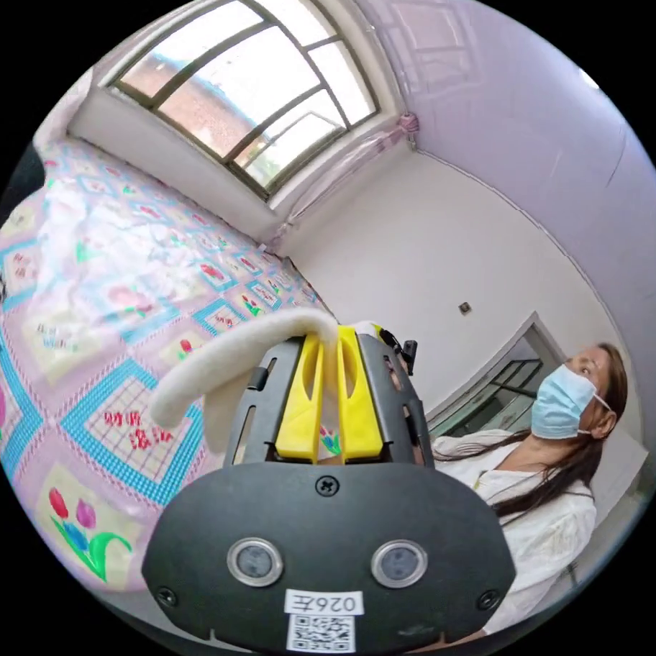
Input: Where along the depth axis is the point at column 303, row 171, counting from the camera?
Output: 147.5 cm
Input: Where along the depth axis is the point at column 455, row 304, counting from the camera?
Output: 126.3 cm
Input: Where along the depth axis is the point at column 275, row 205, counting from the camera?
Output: 155.6 cm
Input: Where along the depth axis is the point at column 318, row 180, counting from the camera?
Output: 151.6 cm
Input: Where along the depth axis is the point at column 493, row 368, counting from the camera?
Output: 107.6 cm
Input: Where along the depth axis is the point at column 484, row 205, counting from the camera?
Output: 117.7 cm
